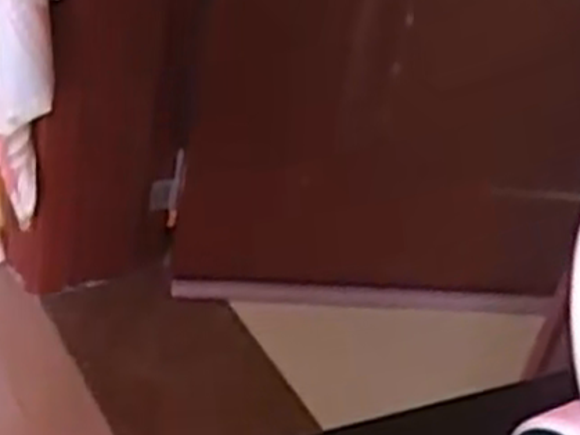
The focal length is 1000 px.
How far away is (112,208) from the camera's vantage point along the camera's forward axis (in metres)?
1.75

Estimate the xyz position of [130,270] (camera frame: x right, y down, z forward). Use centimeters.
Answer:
(-27.9, 9.2, 173.3)

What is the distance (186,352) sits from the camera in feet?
5.14

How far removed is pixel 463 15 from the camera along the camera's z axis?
1.51m

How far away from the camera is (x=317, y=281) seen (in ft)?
5.80

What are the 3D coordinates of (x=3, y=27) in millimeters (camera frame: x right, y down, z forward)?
(-351, -233, 1179)

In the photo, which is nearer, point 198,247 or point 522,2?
point 522,2

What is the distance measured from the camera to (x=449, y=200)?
1721mm

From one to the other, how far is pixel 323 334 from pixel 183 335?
11.30 inches

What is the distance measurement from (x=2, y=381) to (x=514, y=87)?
2.973ft

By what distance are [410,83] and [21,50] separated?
0.67 m

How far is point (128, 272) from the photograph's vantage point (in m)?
1.74

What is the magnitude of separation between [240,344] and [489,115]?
0.53 meters

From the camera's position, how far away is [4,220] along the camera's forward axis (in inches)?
68.65

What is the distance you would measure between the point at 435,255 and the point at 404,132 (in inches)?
8.94

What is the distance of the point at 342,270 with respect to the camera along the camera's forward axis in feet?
5.82

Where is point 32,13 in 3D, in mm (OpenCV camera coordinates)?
(-309, -245, 1161)

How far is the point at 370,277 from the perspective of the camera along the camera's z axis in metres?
1.76

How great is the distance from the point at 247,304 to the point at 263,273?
6.4cm
